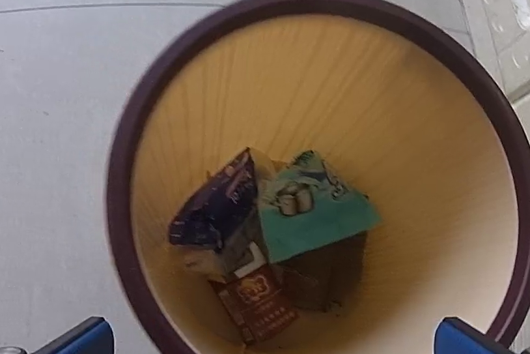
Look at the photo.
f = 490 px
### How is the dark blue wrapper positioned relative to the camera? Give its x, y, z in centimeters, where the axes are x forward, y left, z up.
(45.0, 5.7, 0.0)

